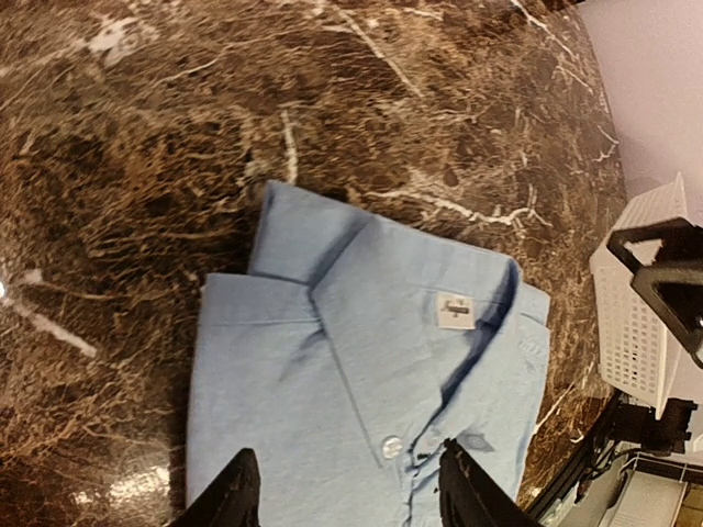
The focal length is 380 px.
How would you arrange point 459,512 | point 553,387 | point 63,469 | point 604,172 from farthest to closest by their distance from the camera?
point 604,172, point 553,387, point 63,469, point 459,512

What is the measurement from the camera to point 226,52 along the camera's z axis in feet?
0.530

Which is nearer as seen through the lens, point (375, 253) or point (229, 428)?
point (229, 428)

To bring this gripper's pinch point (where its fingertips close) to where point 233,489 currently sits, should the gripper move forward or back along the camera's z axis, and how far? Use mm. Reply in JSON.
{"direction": "back", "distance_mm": 23}

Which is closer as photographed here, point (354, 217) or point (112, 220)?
point (112, 220)

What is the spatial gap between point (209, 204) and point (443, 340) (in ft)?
0.455

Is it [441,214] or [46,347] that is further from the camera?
[441,214]

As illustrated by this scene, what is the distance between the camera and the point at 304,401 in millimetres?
154

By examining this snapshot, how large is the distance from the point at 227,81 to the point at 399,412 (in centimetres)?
18.4

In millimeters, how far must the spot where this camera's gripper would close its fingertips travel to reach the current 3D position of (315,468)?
75

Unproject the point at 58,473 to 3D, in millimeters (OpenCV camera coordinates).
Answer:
(-126, 93, 117)

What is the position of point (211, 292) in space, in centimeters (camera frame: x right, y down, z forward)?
(-5.0, 1.1, 13.9)

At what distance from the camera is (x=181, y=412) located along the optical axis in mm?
152

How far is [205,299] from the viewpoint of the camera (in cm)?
13.9

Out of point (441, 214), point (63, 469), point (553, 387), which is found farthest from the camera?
point (553, 387)

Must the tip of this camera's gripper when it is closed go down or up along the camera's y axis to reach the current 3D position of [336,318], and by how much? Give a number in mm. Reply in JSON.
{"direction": "up", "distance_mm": 31}

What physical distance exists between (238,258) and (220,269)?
1.0cm

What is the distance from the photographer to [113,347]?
13.6cm

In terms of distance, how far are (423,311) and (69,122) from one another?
19.2cm

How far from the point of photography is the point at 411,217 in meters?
0.226

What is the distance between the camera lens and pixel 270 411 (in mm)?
146

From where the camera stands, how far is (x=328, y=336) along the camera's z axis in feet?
0.529

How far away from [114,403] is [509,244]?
0.289m

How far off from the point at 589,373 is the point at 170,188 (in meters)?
0.508

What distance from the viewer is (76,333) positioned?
0.418 ft

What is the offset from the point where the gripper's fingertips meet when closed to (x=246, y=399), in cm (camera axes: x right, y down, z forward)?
(-4.0, 0.0, 4.9)

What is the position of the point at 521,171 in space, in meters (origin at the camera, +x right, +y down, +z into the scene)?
(0.159, -0.082, 0.301)
